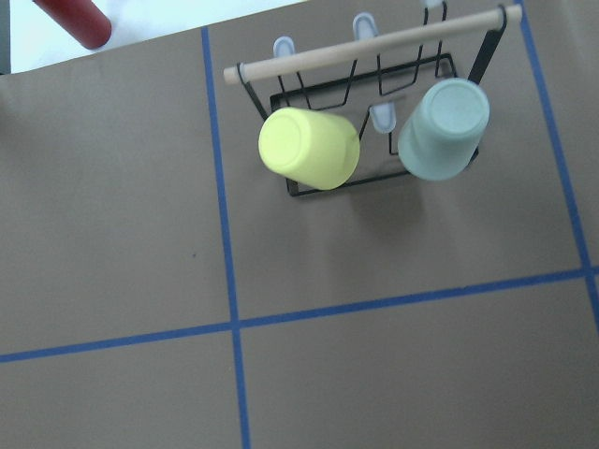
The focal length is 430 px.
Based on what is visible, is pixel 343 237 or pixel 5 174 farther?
pixel 5 174

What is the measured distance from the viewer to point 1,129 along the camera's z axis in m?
0.62

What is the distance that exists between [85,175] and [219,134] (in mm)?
196

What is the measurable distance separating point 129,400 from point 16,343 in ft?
0.60

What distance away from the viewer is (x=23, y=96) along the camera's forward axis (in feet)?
2.04

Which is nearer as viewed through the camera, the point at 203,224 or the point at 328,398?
the point at 328,398

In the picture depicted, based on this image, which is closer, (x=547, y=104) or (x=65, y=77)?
(x=547, y=104)

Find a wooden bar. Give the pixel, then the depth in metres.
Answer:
(374, 42), 0.350 metres

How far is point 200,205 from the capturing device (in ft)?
1.83

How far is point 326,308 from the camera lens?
0.52 metres

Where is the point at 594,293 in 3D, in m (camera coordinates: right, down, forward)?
(0.318, 0.072, 0.466)

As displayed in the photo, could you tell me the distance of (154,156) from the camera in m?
0.57

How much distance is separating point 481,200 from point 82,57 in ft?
1.86

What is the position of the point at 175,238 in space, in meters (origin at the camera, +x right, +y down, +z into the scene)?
(-0.159, 0.016, 0.558)

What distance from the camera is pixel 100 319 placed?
1.852 ft

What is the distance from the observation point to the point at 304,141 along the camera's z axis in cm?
36.9

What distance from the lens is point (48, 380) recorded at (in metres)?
0.57

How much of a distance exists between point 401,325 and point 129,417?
35.6cm
